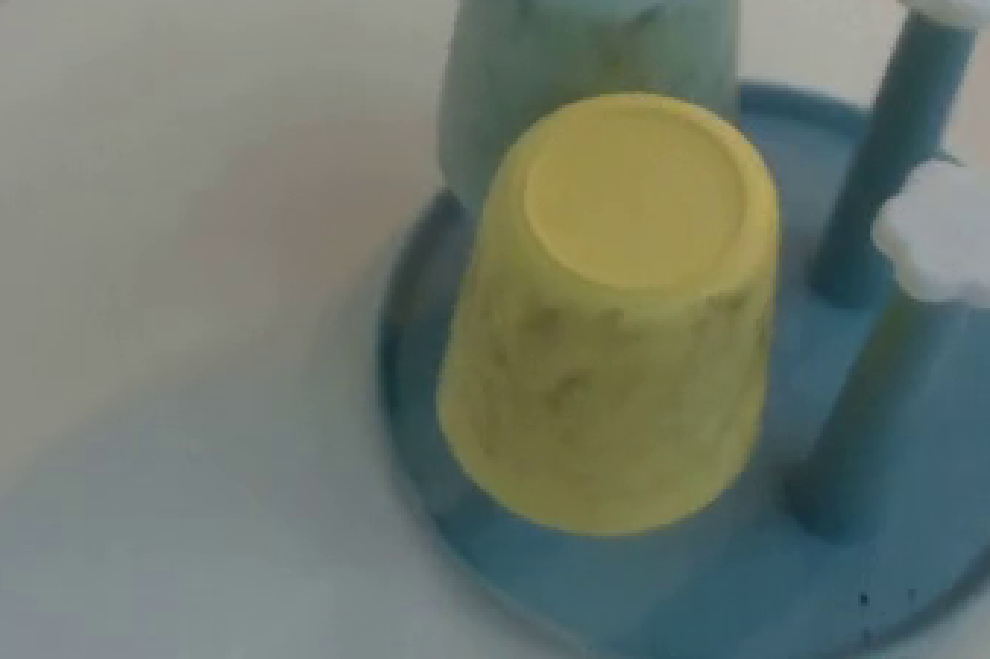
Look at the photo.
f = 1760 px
Query: How long does the yellow cup measure from end to end? Tell me briefly.
Result: Roughly 4.0 inches at its longest.
Query: Planning a pinch grasp on the yellow cup: how wide is it? Answer in a sentence.
Result: I'd estimate 2.7 inches.
